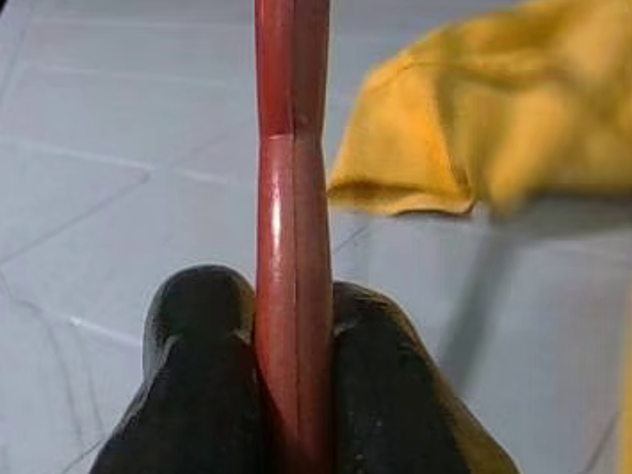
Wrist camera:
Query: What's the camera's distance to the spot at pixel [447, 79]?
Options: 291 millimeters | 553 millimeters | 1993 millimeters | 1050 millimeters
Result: 291 millimeters
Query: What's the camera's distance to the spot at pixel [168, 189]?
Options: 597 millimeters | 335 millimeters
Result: 335 millimeters
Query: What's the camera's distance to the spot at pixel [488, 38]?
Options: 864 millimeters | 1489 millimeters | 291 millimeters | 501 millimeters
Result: 291 millimeters
